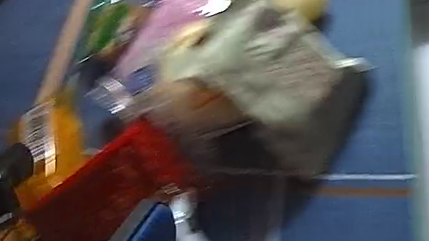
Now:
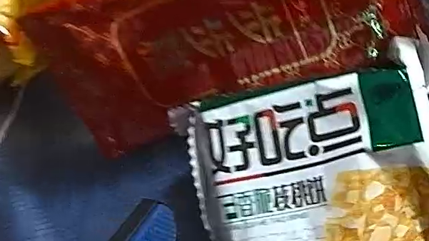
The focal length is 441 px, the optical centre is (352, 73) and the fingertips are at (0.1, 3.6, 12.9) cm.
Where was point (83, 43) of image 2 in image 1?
[53, 223]
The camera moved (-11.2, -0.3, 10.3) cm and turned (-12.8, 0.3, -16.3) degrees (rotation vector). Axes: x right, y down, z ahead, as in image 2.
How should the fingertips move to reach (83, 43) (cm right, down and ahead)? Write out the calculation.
In image 1: (53, 223)
Lens distortion: too large to triangulate
Depth by eye ~ 11.1 cm
Right of the camera ~ -7.9 cm
Down from the camera ~ -0.9 cm
Offset = (right, down, depth) - fingertips = (-7.9, -0.9, 11.1) - (0.1, 3.6, 12.9) = (-8.0, -4.5, -1.8) cm
Would the fingertips close on that exact spot? no
